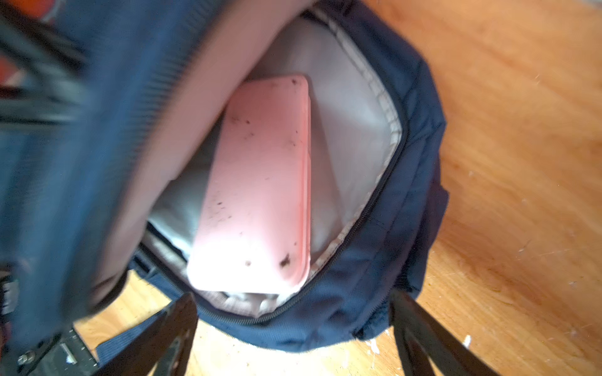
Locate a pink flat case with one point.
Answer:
[260, 182]

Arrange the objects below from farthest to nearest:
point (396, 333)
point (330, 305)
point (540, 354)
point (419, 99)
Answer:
1. point (540, 354)
2. point (419, 99)
3. point (330, 305)
4. point (396, 333)

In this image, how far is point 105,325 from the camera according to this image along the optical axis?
265 mm

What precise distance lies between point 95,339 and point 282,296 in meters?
0.286

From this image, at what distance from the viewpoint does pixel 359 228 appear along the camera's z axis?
17.4 cm

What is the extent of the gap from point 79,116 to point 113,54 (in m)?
0.025

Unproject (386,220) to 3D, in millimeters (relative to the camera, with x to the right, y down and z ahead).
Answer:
(75, 30, 171)

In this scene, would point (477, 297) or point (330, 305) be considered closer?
point (330, 305)

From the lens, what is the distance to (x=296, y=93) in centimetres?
19.2

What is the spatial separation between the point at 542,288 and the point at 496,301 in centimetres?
4.7

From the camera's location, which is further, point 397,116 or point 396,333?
point 397,116

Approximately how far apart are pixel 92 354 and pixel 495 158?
53.7 cm

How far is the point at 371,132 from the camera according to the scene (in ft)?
0.648

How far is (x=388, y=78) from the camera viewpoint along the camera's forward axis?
199mm

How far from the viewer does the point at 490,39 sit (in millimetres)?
273

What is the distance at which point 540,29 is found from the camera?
0.878 ft

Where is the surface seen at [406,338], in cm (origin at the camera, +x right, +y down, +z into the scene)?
(4.4, 5.8, 8.2)

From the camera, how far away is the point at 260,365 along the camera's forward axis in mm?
236
